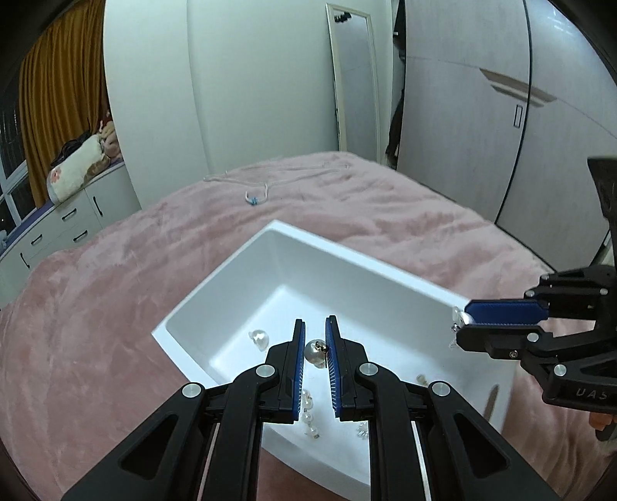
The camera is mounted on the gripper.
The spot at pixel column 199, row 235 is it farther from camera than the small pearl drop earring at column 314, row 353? Yes
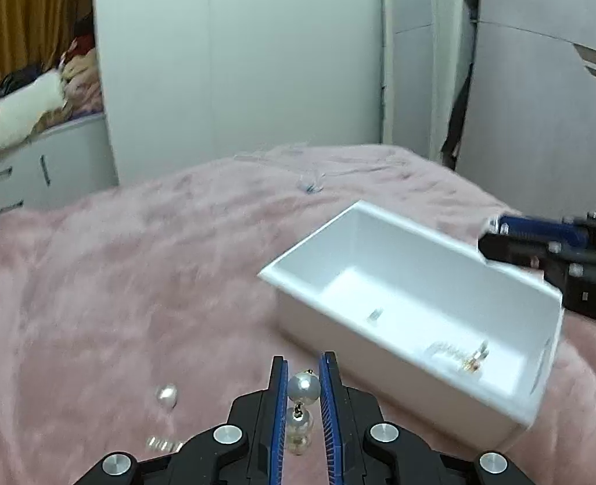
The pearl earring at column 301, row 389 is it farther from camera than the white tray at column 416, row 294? No
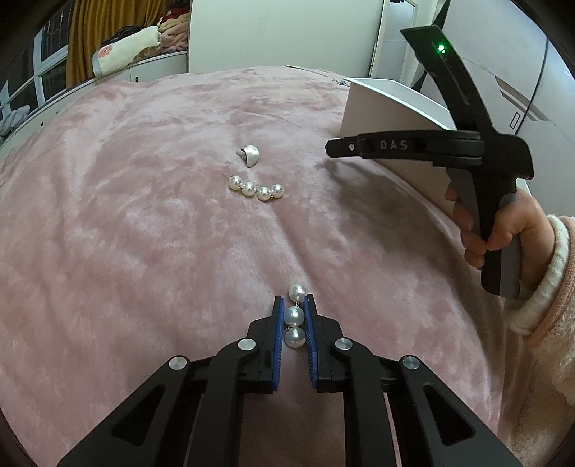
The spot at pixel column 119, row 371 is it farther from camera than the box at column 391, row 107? No
